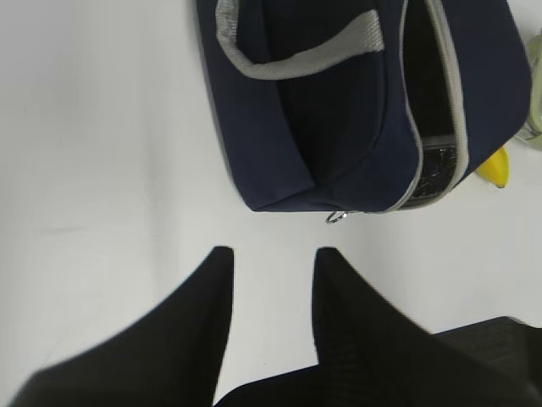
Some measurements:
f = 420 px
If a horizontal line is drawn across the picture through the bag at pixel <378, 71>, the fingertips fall below it.
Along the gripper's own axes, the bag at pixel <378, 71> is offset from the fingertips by 48 mm to the right, 57 mm up and 105 mm forward.
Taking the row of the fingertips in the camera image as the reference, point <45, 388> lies below it.
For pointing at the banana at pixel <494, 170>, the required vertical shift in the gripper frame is down.
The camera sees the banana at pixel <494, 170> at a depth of 390 mm.
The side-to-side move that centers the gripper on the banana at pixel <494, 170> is 203 mm to the right.
